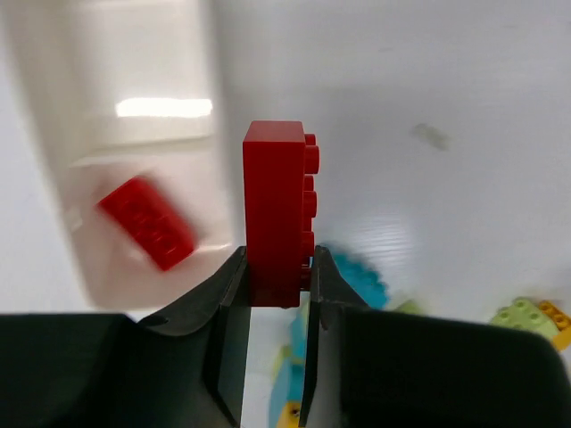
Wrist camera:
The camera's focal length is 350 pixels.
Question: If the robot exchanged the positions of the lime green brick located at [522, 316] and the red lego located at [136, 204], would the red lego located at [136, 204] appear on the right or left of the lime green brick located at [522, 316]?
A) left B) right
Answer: B)

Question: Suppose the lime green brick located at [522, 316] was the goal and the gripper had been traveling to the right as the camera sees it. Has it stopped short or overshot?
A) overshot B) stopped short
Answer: B)

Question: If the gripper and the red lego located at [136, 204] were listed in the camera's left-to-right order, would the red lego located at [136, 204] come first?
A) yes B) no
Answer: A)

